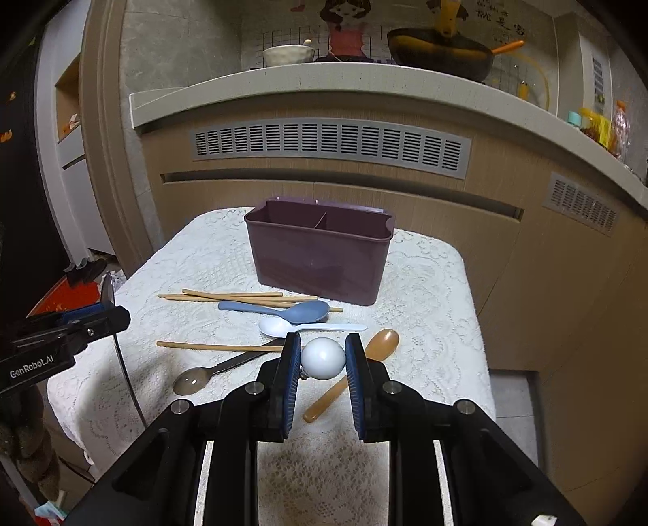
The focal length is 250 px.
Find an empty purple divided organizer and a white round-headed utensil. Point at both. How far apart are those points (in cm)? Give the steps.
Empty purple divided organizer: pixel (316, 259), depth: about 31.3 cm
White round-headed utensil: pixel (323, 358), depth: about 10.6 cm
Gap in the image plane: about 5.6 cm
Depth gap = 31.3 - 10.6 = 20.7 cm
Straight-line distance = sqrt(gap in the image plane^2 + depth gap^2) = sqrt(5.6^2 + 20.7^2) = 21.4 cm
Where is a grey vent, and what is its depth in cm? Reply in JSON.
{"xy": [332, 142], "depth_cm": 41.9}
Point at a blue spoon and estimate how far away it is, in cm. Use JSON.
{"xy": [302, 312], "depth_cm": 31.5}
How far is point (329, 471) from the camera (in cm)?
17.2
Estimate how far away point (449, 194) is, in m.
0.42
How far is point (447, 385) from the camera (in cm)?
23.8
